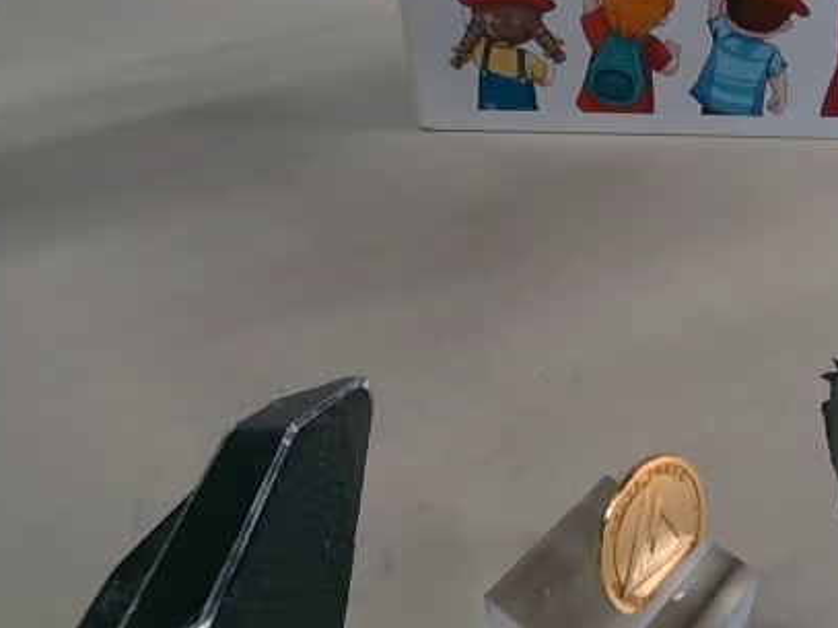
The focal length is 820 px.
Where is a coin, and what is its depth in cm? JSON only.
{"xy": [653, 519], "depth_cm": 11.9}
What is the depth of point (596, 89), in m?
0.244
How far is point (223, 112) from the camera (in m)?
0.294
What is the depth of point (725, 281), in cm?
20.4
